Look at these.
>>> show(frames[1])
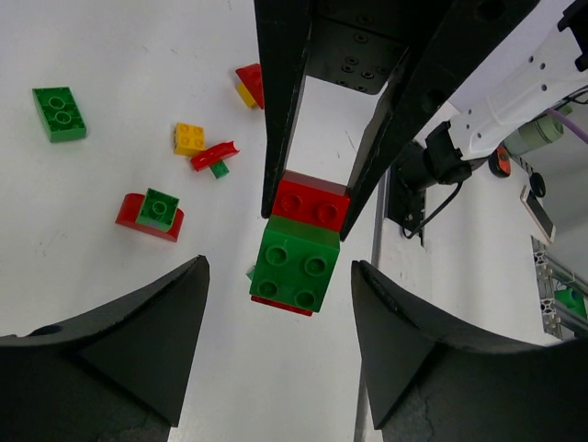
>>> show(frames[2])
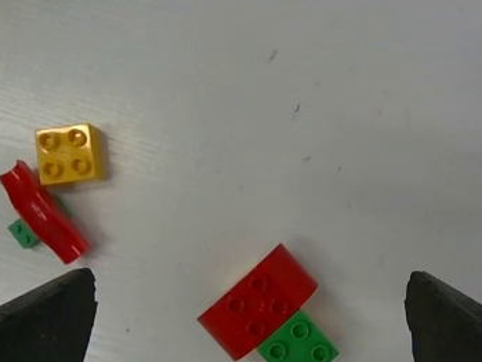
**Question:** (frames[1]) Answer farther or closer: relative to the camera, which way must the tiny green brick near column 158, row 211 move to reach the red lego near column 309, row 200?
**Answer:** closer

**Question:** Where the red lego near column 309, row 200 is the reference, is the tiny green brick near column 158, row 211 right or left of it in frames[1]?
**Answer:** left

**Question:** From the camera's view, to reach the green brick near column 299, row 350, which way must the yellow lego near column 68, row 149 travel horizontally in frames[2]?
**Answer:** right

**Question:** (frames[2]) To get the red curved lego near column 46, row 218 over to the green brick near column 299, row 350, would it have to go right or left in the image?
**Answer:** right

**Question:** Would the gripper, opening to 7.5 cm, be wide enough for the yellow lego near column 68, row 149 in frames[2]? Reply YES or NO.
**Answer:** YES

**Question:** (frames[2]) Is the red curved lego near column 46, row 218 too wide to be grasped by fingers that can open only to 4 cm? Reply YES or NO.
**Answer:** NO

